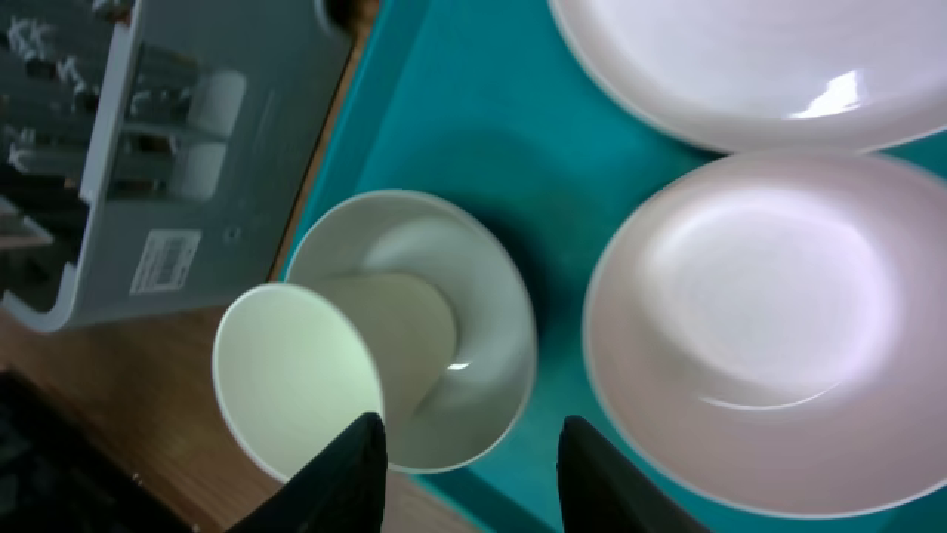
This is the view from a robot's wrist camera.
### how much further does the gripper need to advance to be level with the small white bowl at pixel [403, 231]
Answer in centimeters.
About 14.7 cm, forward only.

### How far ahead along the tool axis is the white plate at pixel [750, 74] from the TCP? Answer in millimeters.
123 mm more.

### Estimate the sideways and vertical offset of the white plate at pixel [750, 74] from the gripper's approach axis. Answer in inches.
It's 4.2 in right and 2.4 in up.

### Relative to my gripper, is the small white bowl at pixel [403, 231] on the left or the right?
I'm going with left.

